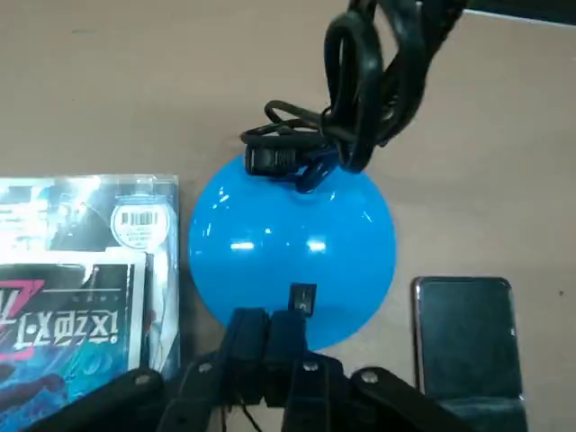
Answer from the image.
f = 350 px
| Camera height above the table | 232 millimeters. |
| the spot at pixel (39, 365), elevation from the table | 20 millimeters. |
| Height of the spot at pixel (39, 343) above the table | 21 millimeters. |
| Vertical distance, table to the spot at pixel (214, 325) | 0 millimeters. |
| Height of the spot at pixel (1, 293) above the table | 27 millimeters. |
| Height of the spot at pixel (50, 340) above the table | 19 millimeters. |
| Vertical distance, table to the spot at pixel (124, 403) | 131 millimeters. |
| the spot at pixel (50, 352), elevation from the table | 19 millimeters. |
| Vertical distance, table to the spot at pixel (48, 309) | 20 millimeters. |
